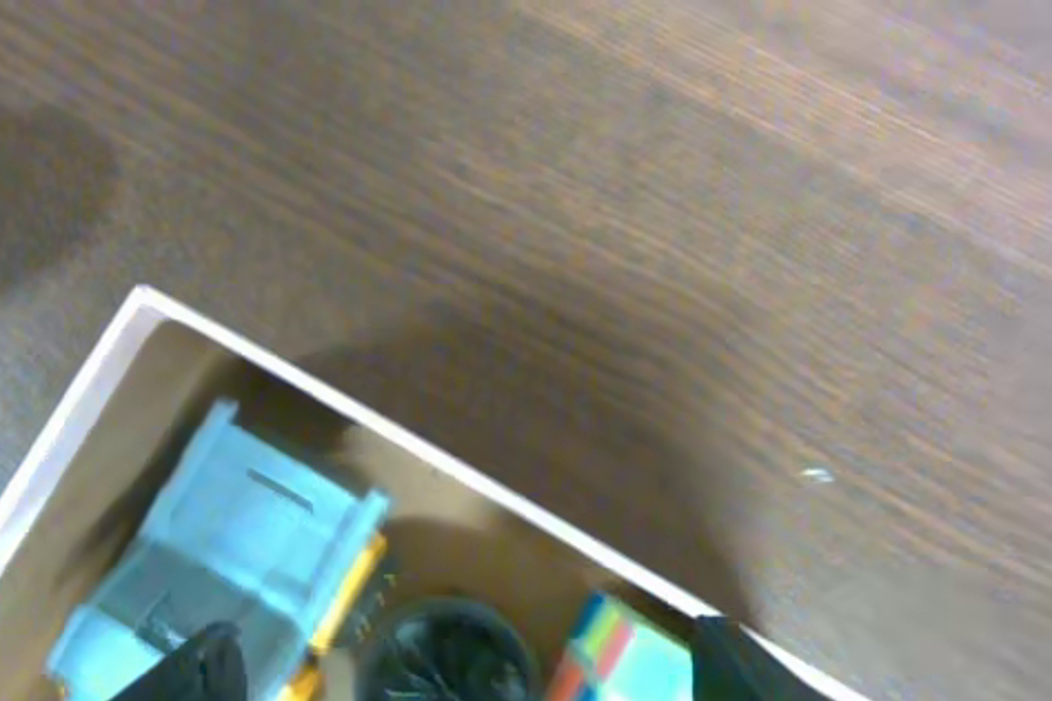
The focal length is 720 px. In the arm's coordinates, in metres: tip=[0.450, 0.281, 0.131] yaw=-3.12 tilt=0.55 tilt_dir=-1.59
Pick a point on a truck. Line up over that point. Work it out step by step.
Truck: pixel (225, 564)
Where the gripper would land: (440, 558)
Offset right in the image ~ -0.050 m
Offset up in the image ~ 0.005 m
Image right, in the arm's axes = (cos(yaw), sin(yaw)) = (cos(-3.12), sin(-3.12)) = (-1.000, -0.022)
Image up, in the arm's axes = (-sin(yaw), cos(yaw)) = (0.022, -1.000)
Move = offset right * image right + offset up * image up = -0.050 * (-1.000, -0.022) + 0.005 * (0.022, -1.000) = (0.050, -0.004) m
New position = tip + move = (0.450, 0.281) + (0.050, -0.004) = (0.500, 0.277) m
Length of the move = sqrt(0.050**2 + (-0.004)**2) = 0.050 m
Lined up before the move (within 0.02 m)? 0.050 >= 0.02, so no
